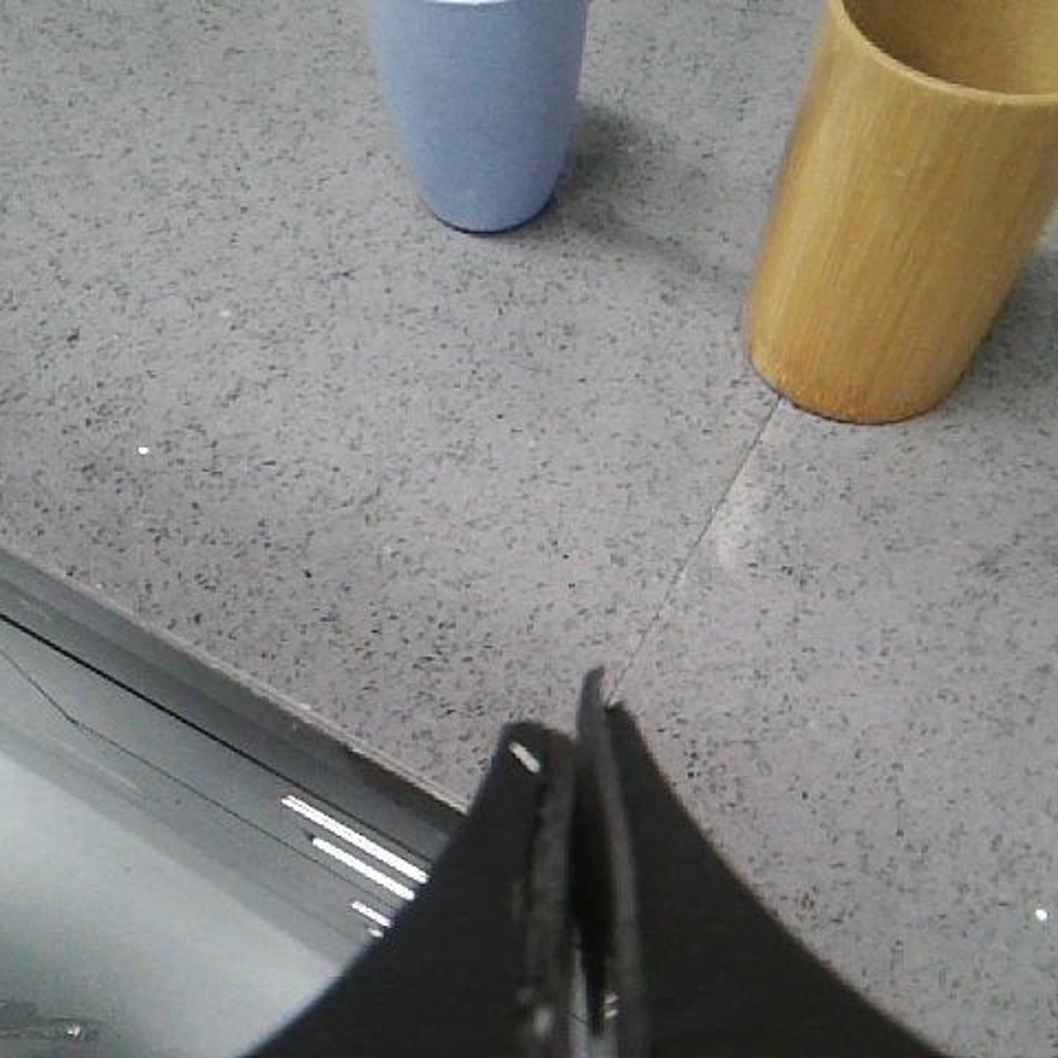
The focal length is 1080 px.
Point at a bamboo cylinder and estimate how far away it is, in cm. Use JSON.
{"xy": [951, 115], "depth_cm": 27.0}
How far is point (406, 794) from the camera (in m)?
0.32
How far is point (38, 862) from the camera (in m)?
1.11
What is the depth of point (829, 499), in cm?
35.8
